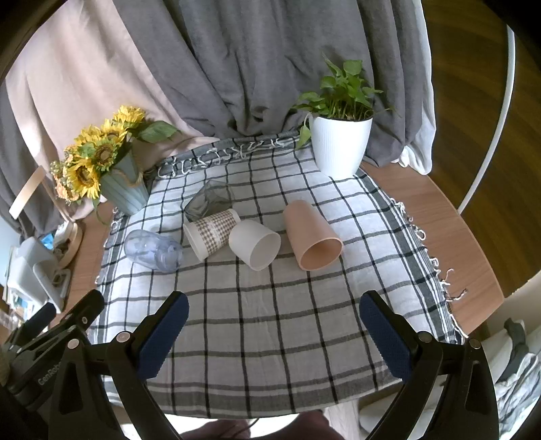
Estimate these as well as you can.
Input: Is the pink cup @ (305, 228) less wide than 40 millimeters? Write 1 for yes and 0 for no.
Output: 0
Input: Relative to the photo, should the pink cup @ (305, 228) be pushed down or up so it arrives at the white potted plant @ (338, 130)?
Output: up
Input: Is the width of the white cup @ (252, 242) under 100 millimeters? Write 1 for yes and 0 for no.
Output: 1
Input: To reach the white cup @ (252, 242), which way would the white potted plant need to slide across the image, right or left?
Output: left
